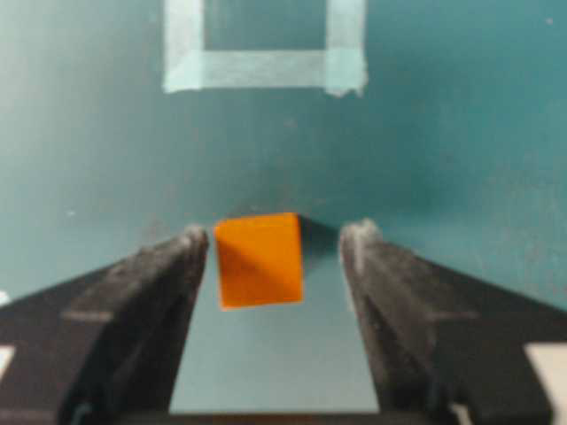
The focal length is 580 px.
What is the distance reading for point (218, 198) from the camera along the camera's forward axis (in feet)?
0.633

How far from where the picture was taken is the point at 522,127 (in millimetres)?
194

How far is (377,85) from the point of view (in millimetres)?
192

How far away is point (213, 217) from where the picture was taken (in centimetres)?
19.3

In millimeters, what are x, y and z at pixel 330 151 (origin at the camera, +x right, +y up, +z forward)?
(17, 23, 193)

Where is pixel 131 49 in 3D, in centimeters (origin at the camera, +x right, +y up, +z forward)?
(-4.9, 5.7, 19.0)

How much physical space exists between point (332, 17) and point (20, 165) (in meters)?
0.114

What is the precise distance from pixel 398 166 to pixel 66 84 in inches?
4.47

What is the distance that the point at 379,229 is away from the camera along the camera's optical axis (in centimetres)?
19.5

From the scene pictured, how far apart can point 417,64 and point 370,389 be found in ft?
0.365

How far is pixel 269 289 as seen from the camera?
171 mm

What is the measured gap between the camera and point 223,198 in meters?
0.193

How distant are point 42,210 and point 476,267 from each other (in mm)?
147

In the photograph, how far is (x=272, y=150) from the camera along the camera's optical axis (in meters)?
0.192

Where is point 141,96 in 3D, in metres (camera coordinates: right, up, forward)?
(-0.046, 0.041, 0.191)

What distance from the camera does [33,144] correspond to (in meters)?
0.191

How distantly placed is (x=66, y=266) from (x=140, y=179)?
3.8cm

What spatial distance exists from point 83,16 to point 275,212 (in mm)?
90
